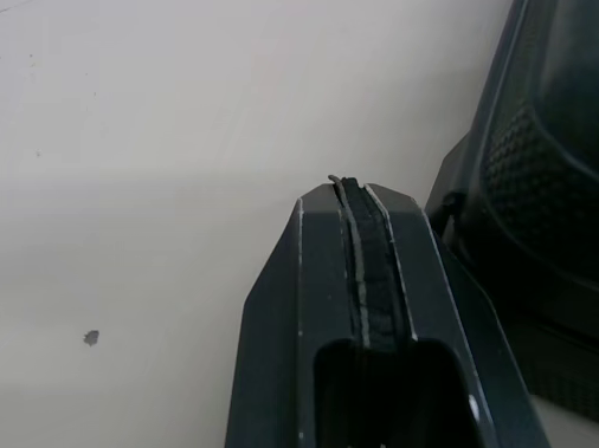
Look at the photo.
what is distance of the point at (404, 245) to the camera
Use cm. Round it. The distance from the camera to the point at (404, 245) is 6 centimetres.
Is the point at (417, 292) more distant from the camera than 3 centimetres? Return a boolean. True
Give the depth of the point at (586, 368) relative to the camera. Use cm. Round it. From the lens, the point at (586, 368) is about 7 centimetres away.
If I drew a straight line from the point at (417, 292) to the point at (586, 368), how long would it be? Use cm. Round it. From the point at (417, 292) to the point at (586, 368) it is 3 centimetres.
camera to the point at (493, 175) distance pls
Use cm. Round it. The point at (493, 175) is at a depth of 6 centimetres.
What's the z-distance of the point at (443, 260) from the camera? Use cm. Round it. Relative to the camera, the point at (443, 260) sits at a depth of 6 centimetres.
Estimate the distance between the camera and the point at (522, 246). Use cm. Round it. From the viewpoint of this photo, the point at (522, 246) is 6 centimetres away.
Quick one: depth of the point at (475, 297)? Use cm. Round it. The estimated depth of the point at (475, 297) from the camera is 6 centimetres.
